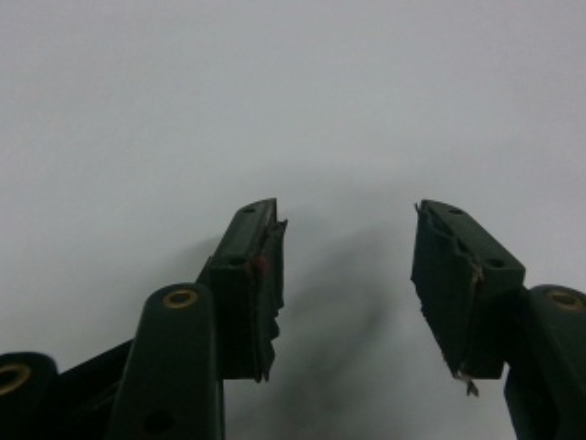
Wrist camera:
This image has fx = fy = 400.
Does pixel 108,235 or pixel 392,384 sit farther from the camera?
Answer:
pixel 108,235
Determine whether pixel 11,143 is located at a distance greater than 62 mm from the camera. Yes or no?
Answer:
yes
For this photo, is pixel 478,420 or pixel 90,72 closer to the camera?
Answer:
pixel 478,420
am i right that pixel 449,66 is further from camera than pixel 467,365
Yes or no?
Answer:
yes
